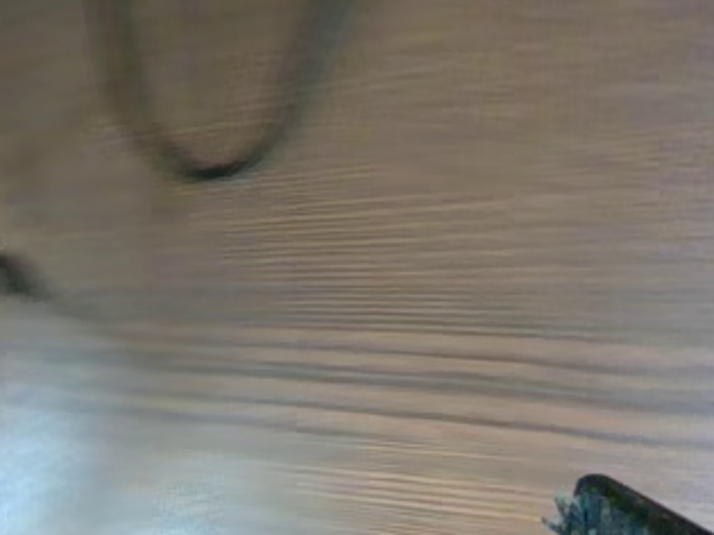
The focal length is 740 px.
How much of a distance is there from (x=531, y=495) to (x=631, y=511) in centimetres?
14.8

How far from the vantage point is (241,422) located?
258mm

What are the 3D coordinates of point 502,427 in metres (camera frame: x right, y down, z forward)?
(0.041, 0.046, 0.228)

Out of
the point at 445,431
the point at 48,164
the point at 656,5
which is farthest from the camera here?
the point at 48,164

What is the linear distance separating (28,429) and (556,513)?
0.206m

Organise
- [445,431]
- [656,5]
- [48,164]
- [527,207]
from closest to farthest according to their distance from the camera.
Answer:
1. [656,5]
2. [527,207]
3. [445,431]
4. [48,164]

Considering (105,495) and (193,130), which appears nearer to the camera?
(193,130)

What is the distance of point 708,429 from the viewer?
0.691 feet

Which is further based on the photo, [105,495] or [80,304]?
[105,495]

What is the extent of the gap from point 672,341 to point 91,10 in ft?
0.657

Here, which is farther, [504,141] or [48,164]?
[48,164]

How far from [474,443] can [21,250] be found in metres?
0.179

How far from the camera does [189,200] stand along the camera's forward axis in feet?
0.792

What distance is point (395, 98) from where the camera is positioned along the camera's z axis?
21.2 cm

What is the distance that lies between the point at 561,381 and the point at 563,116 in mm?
73

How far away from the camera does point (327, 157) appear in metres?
0.223

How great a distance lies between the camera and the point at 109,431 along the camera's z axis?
0.280 meters

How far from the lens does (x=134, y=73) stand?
0.772 ft

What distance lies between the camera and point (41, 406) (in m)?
0.288

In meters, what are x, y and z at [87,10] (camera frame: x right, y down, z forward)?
(-0.091, -0.088, 0.235)

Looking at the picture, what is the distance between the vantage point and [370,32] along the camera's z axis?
20.9cm

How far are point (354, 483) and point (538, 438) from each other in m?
0.062

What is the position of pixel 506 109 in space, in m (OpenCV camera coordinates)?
(0.038, -0.042, 0.204)
